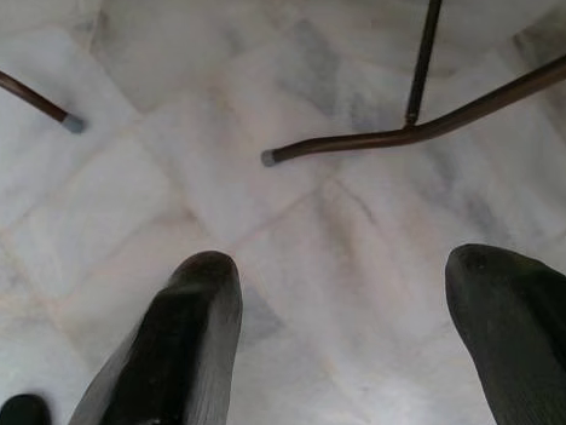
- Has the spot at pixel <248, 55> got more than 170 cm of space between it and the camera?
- Nope
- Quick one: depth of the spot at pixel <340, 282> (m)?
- 0.707 m
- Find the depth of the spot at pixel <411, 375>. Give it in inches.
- 25.8 in
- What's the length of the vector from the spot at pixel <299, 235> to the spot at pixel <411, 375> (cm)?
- 25.5 cm
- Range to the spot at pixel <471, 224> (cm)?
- 73.4 cm
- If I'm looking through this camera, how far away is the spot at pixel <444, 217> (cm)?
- 73.8 cm
